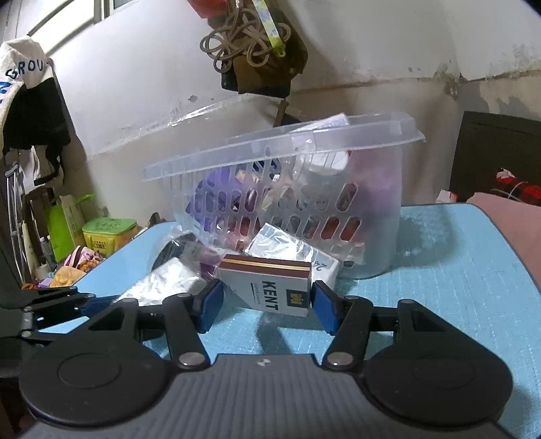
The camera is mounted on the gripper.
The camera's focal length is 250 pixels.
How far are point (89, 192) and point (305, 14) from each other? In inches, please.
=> 50.9in or so.
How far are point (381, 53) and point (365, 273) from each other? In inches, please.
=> 39.8in or so.
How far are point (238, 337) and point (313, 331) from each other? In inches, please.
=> 2.2in or so.
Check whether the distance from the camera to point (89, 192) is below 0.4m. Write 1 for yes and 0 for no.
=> 0
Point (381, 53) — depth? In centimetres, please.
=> Maybe 77.3cm.
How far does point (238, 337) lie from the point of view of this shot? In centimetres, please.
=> Estimated at 17.8cm.
